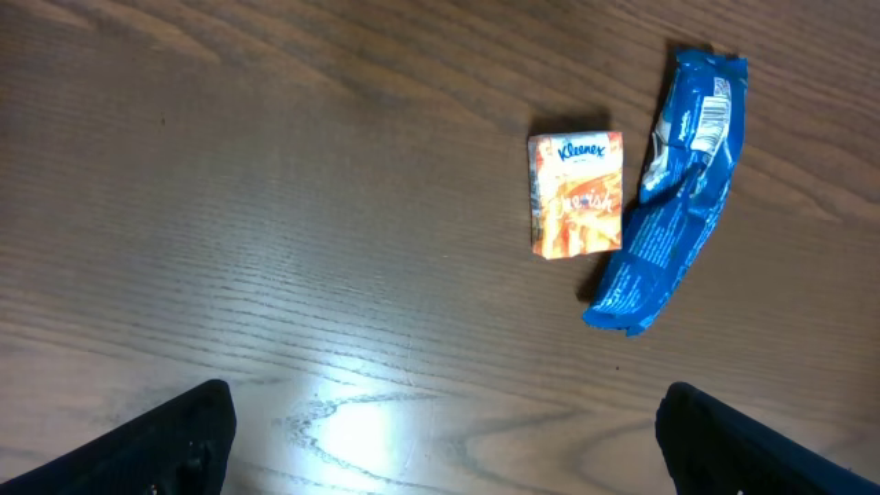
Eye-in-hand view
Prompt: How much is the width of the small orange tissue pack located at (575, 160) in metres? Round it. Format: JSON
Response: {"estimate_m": 0.06}

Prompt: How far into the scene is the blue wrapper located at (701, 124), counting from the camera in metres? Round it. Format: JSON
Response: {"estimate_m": 0.27}

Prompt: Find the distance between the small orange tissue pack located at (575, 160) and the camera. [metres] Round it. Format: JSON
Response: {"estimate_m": 0.26}

